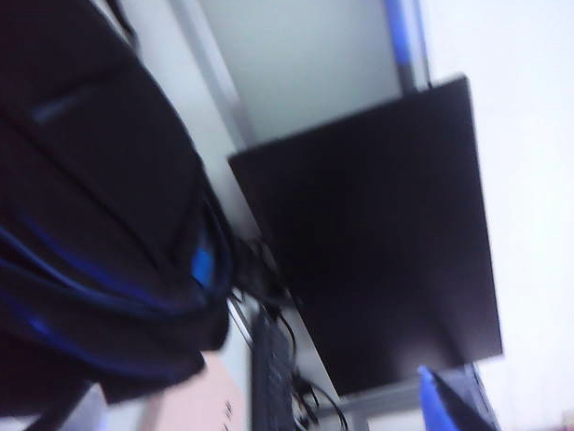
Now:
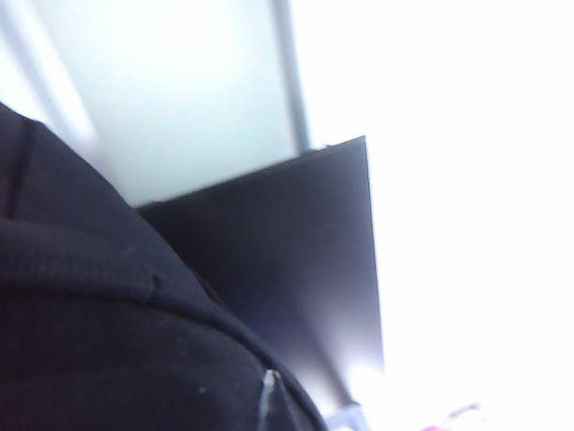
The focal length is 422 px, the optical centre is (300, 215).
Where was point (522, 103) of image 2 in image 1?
out of view
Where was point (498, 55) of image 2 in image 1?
out of view
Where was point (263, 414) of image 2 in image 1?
on the gripper
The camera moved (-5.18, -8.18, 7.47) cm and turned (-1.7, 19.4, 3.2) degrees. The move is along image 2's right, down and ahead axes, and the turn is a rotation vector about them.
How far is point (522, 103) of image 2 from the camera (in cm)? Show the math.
In image 1: out of view, so can't triangulate
Estimated depth ≈ 67.0 cm
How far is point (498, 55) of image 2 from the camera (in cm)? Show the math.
In image 1: out of view, so can't triangulate
Estimated depth ≈ 60.6 cm
